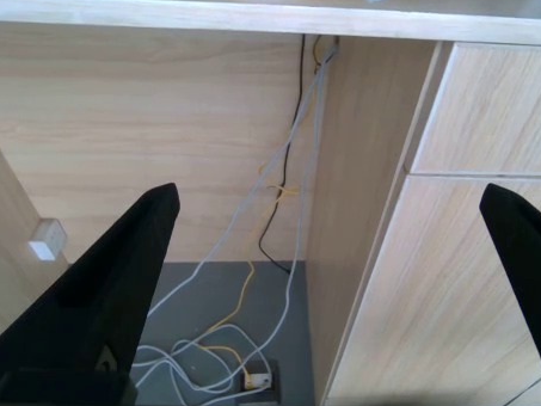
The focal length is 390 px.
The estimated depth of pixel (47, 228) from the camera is 108.8cm.
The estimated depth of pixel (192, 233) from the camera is 117.3cm.
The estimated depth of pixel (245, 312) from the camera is 113.7cm.
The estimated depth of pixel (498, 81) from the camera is 29.8cm.
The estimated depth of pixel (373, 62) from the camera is 47.6cm.
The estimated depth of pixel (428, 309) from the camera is 55.2cm.
